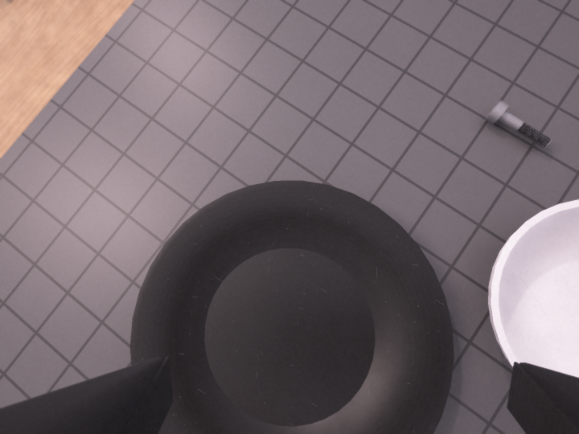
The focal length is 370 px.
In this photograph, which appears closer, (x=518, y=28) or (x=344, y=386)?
(x=344, y=386)

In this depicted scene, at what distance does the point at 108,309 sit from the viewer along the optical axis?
0.647ft

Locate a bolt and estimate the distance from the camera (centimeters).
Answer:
(516, 124), 18.9 centimeters

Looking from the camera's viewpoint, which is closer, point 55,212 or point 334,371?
point 334,371

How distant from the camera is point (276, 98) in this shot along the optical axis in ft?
0.69

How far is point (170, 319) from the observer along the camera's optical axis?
0.18m

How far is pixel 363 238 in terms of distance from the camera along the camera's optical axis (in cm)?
18.2

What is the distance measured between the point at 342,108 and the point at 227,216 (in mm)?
89

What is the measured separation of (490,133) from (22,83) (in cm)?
145.6

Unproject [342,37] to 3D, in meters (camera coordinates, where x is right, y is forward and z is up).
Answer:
(0.031, 0.215, 0.105)

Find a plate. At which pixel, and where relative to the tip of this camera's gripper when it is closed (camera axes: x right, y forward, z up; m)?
[296, 317], offset (-0.010, 0.087, -0.007)

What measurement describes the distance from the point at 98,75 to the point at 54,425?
0.22 m

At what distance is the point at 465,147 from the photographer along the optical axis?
0.20 m

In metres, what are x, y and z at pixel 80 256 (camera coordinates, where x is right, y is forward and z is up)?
(-0.116, 0.204, -0.022)

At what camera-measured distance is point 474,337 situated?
180mm

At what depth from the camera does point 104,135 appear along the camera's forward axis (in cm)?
21.6

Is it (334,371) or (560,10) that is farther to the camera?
(560,10)

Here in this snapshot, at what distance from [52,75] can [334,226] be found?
1366 millimetres

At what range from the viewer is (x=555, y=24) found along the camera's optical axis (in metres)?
0.21
